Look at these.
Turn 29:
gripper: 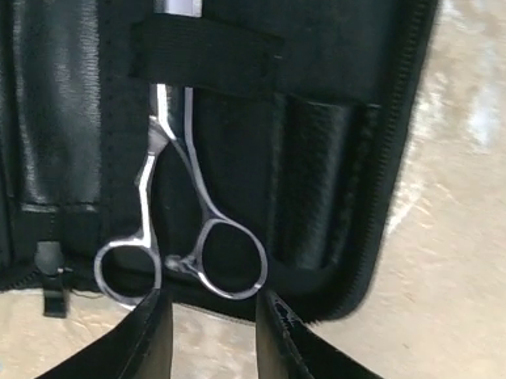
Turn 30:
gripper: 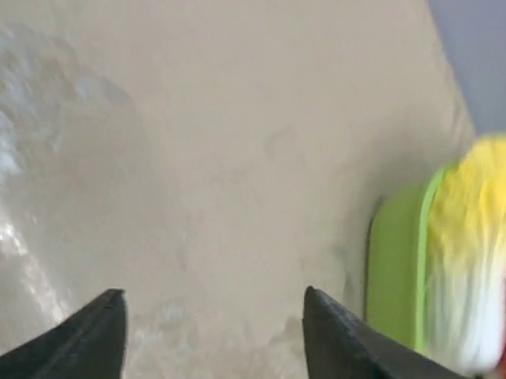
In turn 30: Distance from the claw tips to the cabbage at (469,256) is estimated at 35.5 cm.
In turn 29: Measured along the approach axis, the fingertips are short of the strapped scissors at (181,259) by 2.9 cm.
